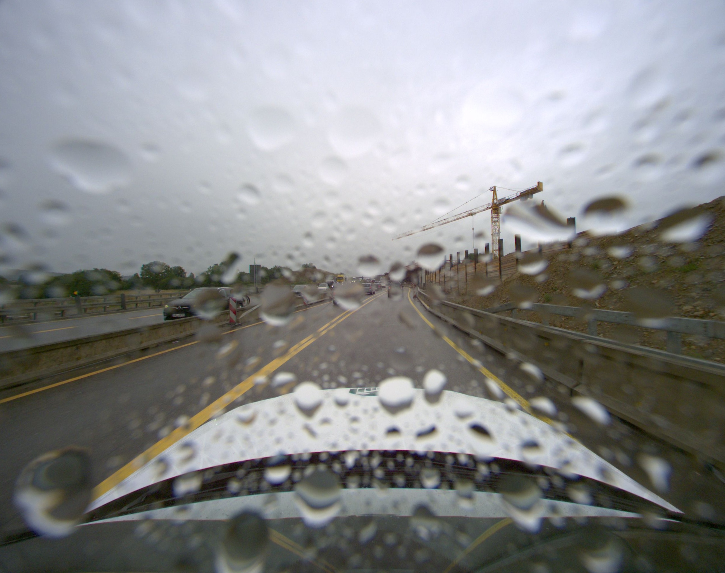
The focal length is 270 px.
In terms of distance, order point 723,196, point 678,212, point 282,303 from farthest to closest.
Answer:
point 282,303 > point 678,212 > point 723,196

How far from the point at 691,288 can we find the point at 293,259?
18917 millimetres

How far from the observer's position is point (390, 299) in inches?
1060

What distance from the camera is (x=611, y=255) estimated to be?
36.6 feet

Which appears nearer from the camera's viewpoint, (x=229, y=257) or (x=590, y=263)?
(x=229, y=257)

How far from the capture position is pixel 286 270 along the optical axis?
784 inches

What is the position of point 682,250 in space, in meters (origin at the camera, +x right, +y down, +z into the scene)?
(9.77, -1.04, 8.41)

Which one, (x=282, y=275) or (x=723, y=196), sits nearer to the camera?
(x=723, y=196)

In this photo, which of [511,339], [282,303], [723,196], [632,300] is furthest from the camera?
[282,303]

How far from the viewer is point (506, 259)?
27.8 m

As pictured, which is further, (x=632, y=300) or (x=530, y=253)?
(x=530, y=253)

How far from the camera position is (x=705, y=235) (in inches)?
328

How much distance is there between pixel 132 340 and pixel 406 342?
6832 millimetres

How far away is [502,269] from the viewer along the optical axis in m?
28.5

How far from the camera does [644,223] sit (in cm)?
1255

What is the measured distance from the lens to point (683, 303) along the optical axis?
6632mm

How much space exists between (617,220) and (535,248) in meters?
7.12

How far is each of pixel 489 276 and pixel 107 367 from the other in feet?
107

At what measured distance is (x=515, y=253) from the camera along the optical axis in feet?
85.7

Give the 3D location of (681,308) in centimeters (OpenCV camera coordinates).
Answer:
(753, 56, 652)

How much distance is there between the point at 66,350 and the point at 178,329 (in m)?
3.18

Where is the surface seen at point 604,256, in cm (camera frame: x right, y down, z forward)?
(1003, -116, 1147)

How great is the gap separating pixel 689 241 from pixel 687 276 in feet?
7.63
